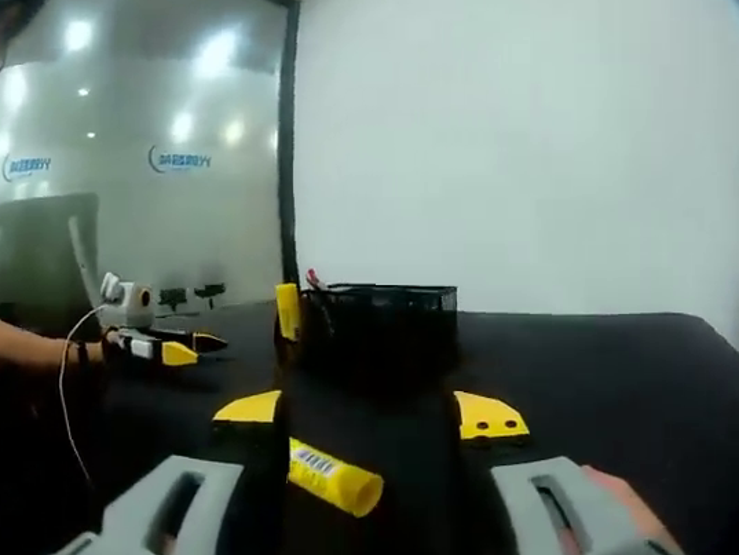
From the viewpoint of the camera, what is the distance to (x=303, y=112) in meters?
1.025

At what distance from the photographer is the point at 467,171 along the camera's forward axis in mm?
607

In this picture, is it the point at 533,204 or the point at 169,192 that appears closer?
the point at 533,204

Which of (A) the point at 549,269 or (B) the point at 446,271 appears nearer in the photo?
(A) the point at 549,269

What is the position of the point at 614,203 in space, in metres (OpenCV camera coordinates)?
(0.457, -0.131, 0.387)

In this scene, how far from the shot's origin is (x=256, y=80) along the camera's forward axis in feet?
3.188

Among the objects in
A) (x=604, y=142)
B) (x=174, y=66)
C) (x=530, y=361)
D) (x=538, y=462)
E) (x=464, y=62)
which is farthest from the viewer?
(x=174, y=66)

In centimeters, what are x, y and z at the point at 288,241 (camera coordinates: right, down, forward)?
(-32.0, -13.9, 111.3)

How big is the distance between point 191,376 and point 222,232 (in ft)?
2.444

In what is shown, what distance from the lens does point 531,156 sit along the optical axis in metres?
0.494

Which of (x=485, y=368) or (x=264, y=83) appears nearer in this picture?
(x=485, y=368)

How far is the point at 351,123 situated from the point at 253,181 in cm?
44.7

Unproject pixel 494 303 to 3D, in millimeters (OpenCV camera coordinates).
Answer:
(276, 60, 603)

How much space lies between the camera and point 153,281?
2.560 ft

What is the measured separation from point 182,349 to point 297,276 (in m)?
0.855

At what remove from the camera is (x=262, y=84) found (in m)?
0.992

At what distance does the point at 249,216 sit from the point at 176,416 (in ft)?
3.004

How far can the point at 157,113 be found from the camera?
0.715 meters

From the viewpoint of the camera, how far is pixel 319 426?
9.14 inches

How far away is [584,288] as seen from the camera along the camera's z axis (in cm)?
45.9

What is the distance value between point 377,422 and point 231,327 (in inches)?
20.30

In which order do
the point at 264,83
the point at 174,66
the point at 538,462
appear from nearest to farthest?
the point at 538,462, the point at 174,66, the point at 264,83

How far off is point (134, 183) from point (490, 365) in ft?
3.577
